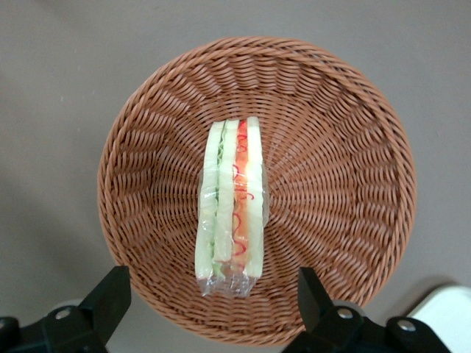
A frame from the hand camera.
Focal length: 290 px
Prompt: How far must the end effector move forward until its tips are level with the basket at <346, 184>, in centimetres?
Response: Still 13.7cm.

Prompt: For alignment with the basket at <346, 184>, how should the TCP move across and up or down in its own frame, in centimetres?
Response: Move 12.6cm to the right and 2.6cm up.

